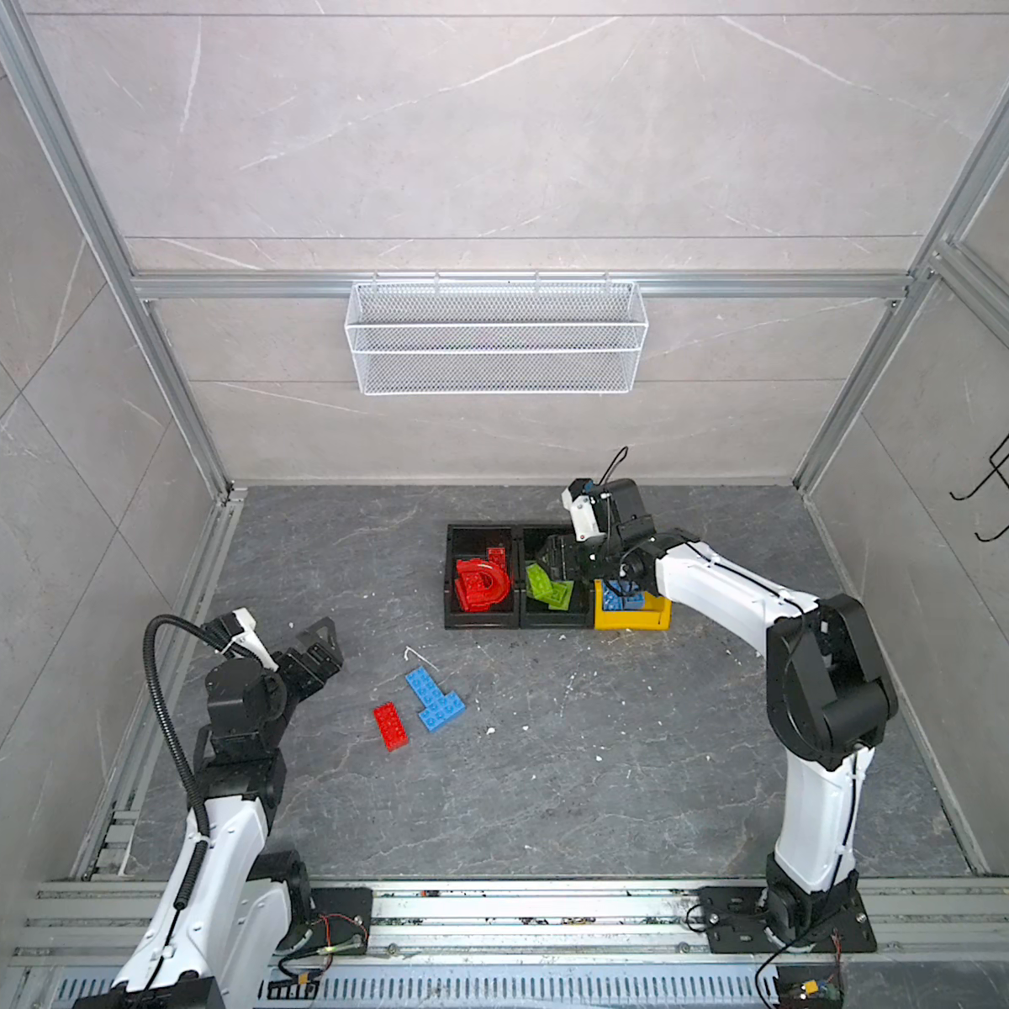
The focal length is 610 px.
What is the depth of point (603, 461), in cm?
123.1
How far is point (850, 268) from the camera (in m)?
0.933
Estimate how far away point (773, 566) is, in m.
1.111
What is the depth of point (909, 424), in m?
0.986
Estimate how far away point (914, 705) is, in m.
0.988
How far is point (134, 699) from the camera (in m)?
0.992
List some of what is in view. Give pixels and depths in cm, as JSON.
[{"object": "red lego brick", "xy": [392, 728], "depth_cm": 89.4}, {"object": "aluminium base rail", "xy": [453, 931], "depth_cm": 74.8}, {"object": "white wire mesh basket", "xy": [566, 343], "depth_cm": 90.3}]
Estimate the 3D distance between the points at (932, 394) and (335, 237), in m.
0.942
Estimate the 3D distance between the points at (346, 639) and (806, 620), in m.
0.699
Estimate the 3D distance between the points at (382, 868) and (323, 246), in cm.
87.3
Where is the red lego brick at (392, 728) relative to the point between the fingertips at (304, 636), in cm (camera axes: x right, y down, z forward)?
11.4, 14.2, 4.7
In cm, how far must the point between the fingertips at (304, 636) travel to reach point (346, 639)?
16.8
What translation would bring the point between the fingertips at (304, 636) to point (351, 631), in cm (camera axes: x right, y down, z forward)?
2.6, 1.9, 17.3
